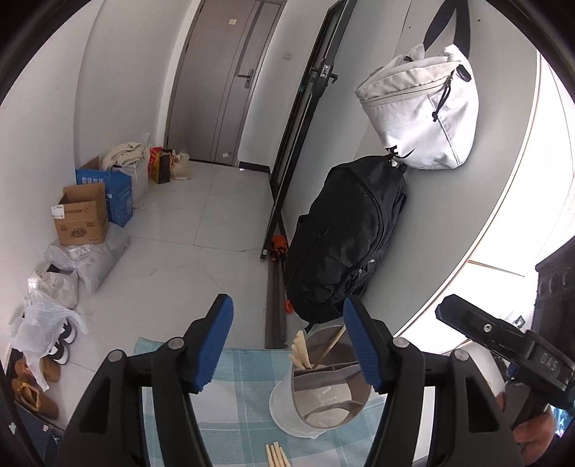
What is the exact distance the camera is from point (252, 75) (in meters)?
1.70

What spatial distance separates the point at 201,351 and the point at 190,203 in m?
1.57

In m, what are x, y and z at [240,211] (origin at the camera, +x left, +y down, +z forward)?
(0.338, -0.243, 1.559)

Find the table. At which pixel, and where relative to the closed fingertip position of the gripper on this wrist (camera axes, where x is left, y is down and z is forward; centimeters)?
(237, 380), offset (8.1, 18.6, 17.6)

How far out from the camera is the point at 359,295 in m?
0.55

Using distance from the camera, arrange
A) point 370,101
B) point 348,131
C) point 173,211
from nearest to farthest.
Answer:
point 370,101 < point 348,131 < point 173,211

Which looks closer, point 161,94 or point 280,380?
point 280,380

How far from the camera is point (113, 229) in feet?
2.85

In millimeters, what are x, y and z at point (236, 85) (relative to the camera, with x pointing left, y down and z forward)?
(507, -1589, 1744)

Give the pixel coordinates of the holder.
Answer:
(319, 399)

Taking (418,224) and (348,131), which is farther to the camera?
(348,131)

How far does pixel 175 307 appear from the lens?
0.81 meters

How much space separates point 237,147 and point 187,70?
1066 mm

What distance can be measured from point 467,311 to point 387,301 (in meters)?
0.41

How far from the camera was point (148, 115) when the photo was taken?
4.826 feet

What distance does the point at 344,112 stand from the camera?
31.67 inches

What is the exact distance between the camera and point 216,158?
7.294ft

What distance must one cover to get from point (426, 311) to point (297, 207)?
0.97 meters

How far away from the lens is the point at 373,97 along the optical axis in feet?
0.92
